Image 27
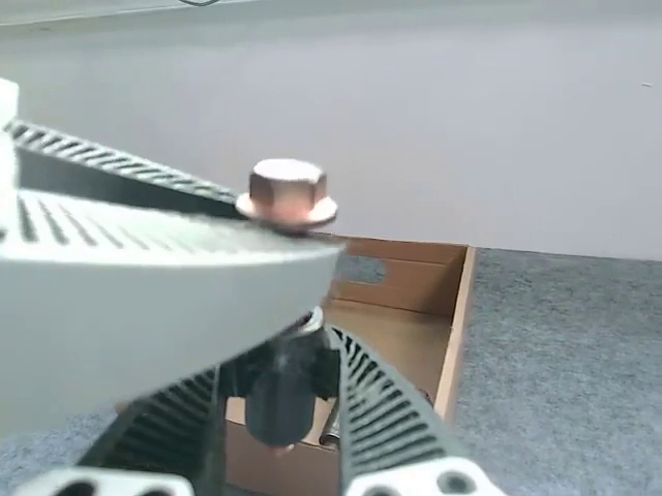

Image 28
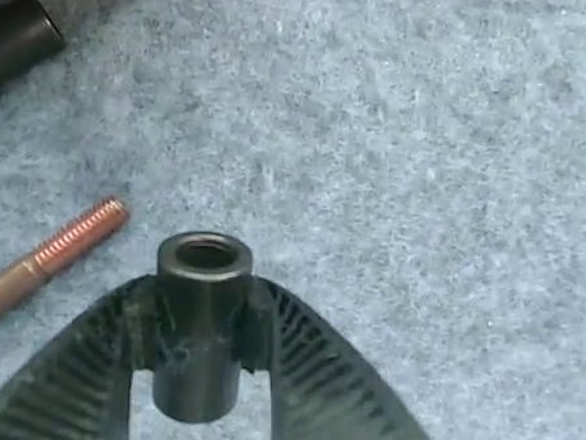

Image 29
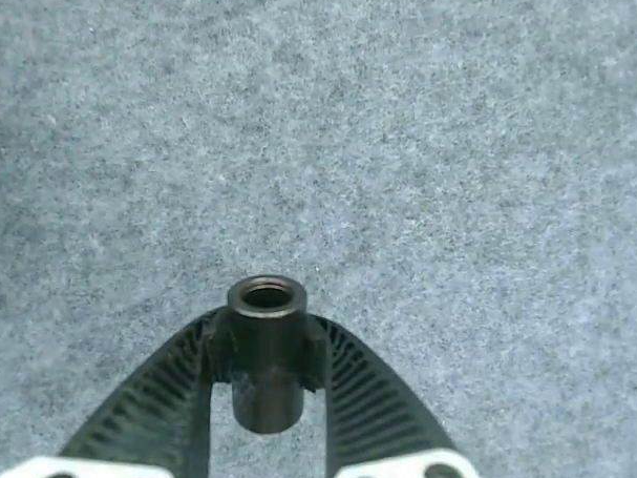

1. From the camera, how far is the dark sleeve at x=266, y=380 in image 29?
0.114 metres
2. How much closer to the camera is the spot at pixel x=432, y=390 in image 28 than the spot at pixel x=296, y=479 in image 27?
0.062 metres
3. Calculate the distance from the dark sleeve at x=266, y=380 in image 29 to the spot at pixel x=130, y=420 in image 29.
0.036 metres
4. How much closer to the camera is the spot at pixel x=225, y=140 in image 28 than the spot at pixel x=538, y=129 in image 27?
0.223 metres
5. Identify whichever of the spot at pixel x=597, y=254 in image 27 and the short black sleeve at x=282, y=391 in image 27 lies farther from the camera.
The spot at pixel x=597, y=254 in image 27
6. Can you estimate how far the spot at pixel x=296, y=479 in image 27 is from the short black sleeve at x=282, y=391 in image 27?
0.146 metres
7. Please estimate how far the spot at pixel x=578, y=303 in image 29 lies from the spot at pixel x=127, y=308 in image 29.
0.150 metres
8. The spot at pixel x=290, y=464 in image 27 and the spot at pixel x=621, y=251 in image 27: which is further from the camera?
The spot at pixel x=621, y=251 in image 27
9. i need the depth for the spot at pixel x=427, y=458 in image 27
0.080 metres
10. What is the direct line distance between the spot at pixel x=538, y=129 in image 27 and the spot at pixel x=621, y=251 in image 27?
0.135 metres
